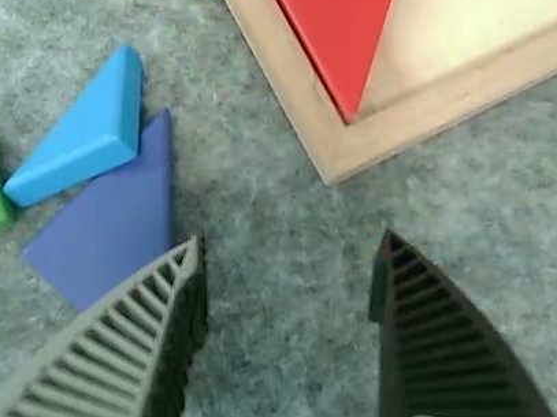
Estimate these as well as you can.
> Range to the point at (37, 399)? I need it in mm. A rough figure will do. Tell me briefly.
86 mm, roughly.
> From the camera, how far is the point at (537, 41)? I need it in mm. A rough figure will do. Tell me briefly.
162 mm or so.
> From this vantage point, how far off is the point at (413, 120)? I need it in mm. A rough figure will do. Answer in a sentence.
It's about 154 mm away.
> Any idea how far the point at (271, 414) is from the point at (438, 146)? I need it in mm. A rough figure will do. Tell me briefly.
Around 78 mm, point to point.
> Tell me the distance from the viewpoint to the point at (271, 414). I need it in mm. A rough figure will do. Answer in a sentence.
That's 151 mm.
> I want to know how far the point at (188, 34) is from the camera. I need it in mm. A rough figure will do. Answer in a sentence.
I'd estimate 156 mm.
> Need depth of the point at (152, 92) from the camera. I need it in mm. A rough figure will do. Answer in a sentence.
It's about 154 mm away.
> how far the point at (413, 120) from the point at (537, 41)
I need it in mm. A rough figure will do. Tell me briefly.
Somewhere around 41 mm.
